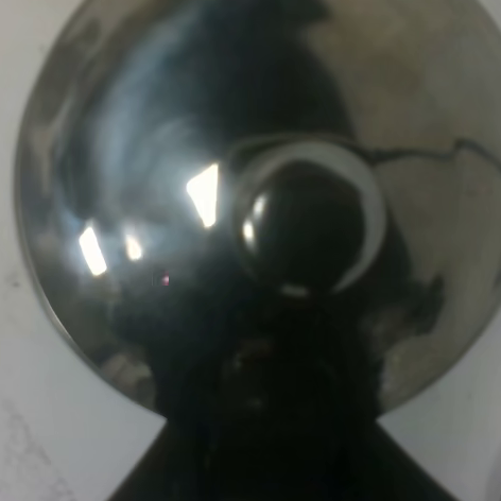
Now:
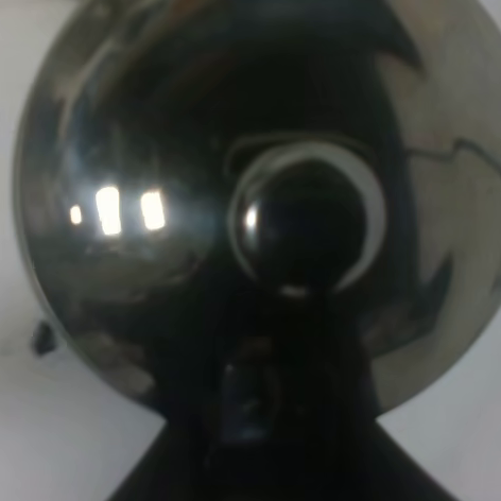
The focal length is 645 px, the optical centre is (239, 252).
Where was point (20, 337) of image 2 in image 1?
[24, 268]
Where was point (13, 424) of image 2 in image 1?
[39, 348]
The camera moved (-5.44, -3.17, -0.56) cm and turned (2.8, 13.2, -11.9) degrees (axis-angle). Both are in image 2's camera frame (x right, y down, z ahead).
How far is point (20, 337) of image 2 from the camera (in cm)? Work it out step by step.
In image 1: (24, 268)
Lens distortion: small
Without the rotation = (24, 268) rotated by (-2.8, -13.2, 11.9) degrees = (-159, 237)
Shift in x = -159 - 20 = -179 px
Pixels from centre = -159 - 239 = -398 px
Depth = (focal length * move right - pixels from centre * move ahead) / shift = (645 * (-5.44) - (-398) * (-0.56)) / (-179) = (-3508.8 - 222.88) / (-179) = -3731.68 / (-179) = 20.8 cm
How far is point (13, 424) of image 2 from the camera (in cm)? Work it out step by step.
In image 1: (39, 348)
Lens distortion: small
Without the rotation = (39, 348) rotated by (-2.8, -13.2, 11.9) degrees = (-163, 328)
Shift in x = -163 - 13 = -176 px
Pixels from centre = -163 - 239 = -402 px
Depth = (focal length * move right - pixels from centre * move ahead) / shift = (645 * (-5.44) - (-402) * (-0.56)) / (-176) = (-3508.8 - 225.12) / (-176) = -3733.92 / (-176) = 21.2 cm
